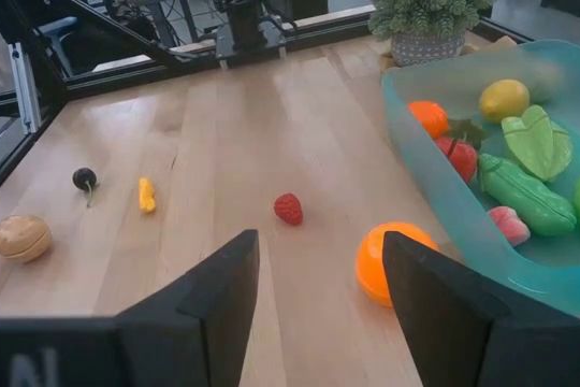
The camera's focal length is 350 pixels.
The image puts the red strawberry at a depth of 11.9 inches.
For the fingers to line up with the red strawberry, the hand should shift 0.6 inches left.
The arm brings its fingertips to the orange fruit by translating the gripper 1.6 inches right, 2.7 inches down and 3.9 inches forward.
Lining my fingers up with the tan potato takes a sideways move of 9.9 inches left.
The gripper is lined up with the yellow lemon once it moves 7.8 inches right and 0.8 inches up.
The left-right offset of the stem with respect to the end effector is 9.6 inches left.
